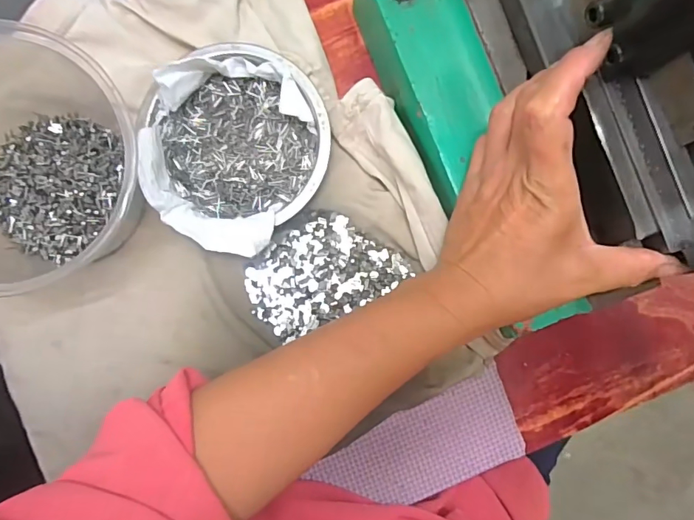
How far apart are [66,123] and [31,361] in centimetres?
16.1

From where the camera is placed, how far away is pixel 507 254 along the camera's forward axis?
0.748 ft

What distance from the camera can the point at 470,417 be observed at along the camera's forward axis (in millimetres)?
320

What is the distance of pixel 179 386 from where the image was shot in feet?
0.768

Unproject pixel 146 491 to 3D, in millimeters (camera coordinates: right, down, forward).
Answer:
(-85, 99, 191)

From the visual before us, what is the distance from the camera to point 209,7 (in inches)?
12.54

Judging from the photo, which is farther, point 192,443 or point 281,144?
point 281,144

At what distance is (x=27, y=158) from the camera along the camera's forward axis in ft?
1.007

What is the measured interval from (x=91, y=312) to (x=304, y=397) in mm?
178

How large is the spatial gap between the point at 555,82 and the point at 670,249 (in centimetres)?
10.4

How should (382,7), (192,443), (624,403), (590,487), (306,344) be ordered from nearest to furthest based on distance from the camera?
(192,443) < (306,344) < (382,7) < (624,403) < (590,487)

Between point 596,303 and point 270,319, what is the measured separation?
0.204m

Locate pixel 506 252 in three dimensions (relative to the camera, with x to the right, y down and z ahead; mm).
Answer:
(78, -3, 228)

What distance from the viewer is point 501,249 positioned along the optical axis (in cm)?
22.9

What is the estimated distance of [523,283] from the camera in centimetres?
22.8

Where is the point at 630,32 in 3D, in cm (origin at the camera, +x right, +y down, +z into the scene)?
(12.8, -10.2, 21.4)

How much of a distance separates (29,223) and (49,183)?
0.031 meters

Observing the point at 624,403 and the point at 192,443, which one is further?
the point at 624,403

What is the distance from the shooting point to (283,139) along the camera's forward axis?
321mm

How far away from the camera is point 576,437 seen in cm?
106.5

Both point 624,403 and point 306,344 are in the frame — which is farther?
point 624,403

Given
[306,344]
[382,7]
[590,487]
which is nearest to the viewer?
[306,344]

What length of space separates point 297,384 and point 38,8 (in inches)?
11.54
